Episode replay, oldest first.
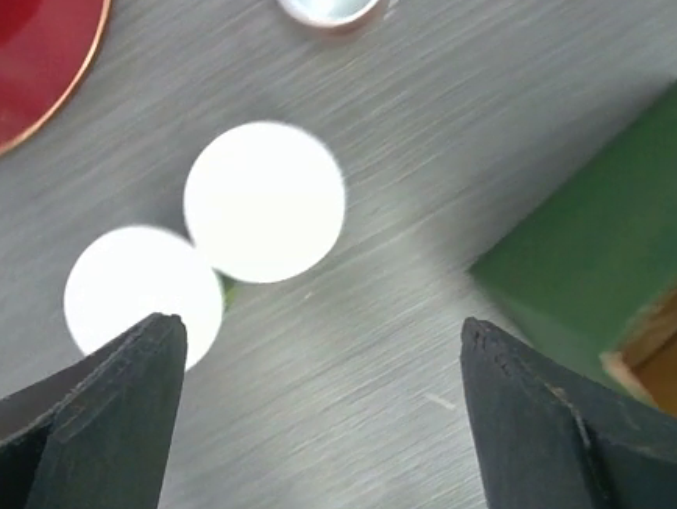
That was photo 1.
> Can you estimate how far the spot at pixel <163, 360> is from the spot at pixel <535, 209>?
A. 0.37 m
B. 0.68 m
A. 0.37 m
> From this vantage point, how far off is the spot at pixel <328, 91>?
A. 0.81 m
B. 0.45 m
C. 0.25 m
B. 0.45 m
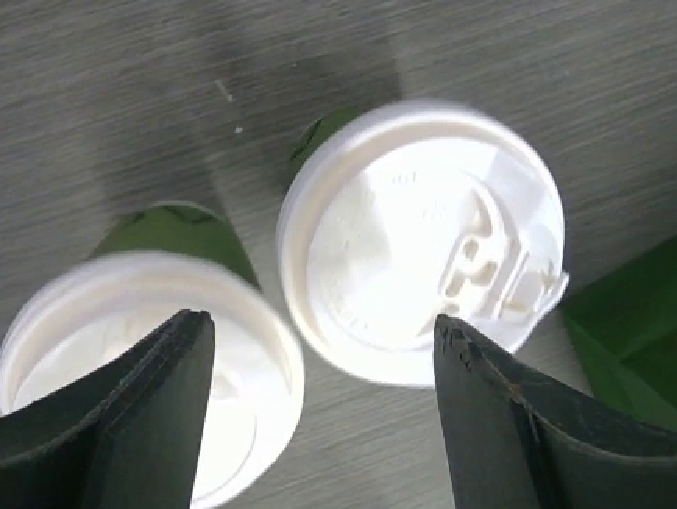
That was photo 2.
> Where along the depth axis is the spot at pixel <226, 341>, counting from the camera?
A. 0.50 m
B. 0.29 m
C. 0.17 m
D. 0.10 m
C. 0.17 m
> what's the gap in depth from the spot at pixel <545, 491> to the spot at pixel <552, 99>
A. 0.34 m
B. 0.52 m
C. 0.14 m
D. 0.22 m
D. 0.22 m
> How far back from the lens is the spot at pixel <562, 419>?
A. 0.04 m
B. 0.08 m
B. 0.08 m
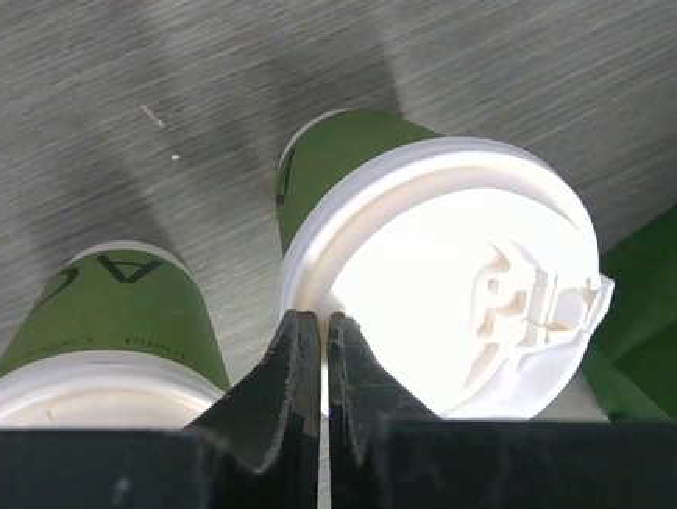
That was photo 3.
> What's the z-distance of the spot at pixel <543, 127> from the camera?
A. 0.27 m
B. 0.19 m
A. 0.27 m
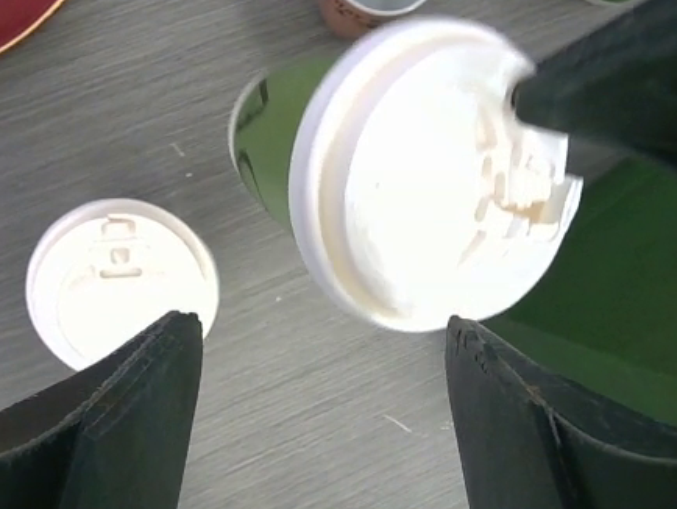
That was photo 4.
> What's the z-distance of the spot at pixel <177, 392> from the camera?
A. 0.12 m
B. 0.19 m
A. 0.12 m
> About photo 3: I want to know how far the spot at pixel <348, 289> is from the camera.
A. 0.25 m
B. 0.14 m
B. 0.14 m
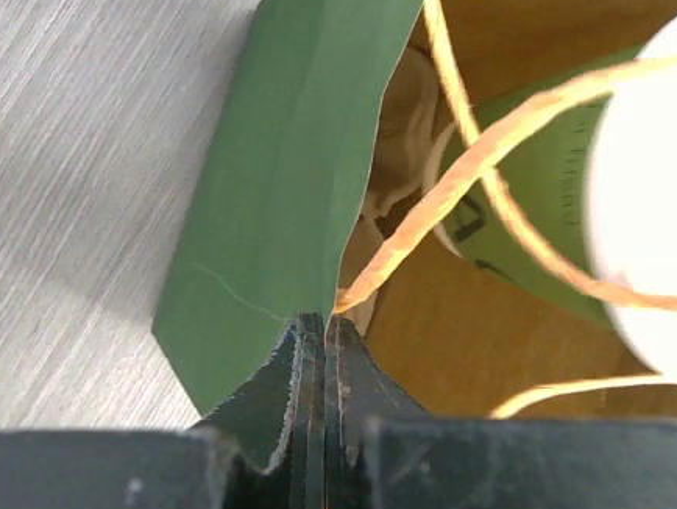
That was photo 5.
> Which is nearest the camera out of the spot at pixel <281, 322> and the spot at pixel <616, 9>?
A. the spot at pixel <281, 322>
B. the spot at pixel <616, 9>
A. the spot at pixel <281, 322>
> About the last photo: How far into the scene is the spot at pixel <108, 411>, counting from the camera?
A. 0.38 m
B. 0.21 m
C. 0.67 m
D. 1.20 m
A. 0.38 m
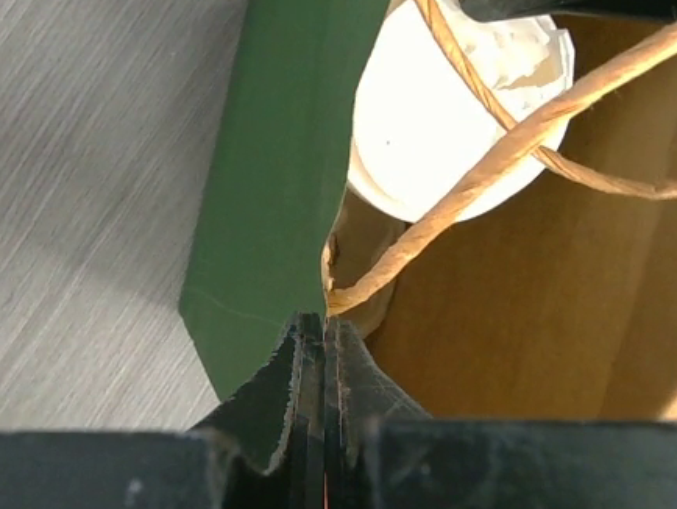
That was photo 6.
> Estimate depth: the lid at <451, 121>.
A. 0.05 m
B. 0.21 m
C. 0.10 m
B. 0.21 m
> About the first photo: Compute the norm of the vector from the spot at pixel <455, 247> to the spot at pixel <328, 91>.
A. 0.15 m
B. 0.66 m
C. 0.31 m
A. 0.15 m
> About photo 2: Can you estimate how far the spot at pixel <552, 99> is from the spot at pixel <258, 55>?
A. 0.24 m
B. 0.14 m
B. 0.14 m
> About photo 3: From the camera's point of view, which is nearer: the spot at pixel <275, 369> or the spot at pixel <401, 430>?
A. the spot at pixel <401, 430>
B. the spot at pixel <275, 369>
A. the spot at pixel <401, 430>
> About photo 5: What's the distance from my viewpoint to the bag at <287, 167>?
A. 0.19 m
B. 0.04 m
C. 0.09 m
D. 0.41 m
A. 0.19 m
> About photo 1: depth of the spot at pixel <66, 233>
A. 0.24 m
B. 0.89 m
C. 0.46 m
C. 0.46 m
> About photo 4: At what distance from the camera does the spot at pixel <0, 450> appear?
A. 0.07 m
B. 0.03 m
A. 0.07 m
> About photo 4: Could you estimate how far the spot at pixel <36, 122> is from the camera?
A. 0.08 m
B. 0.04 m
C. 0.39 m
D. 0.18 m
C. 0.39 m
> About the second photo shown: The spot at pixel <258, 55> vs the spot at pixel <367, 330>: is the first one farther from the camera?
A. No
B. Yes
B. Yes
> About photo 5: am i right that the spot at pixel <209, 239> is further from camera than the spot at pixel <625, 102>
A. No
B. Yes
B. Yes
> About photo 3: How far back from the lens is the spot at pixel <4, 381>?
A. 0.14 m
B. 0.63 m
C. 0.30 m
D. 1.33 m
A. 0.14 m
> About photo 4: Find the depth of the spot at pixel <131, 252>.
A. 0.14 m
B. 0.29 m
B. 0.29 m
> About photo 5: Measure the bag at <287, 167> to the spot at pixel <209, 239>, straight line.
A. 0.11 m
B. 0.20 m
A. 0.11 m
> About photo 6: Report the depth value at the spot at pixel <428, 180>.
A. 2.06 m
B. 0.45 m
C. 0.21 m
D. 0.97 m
C. 0.21 m
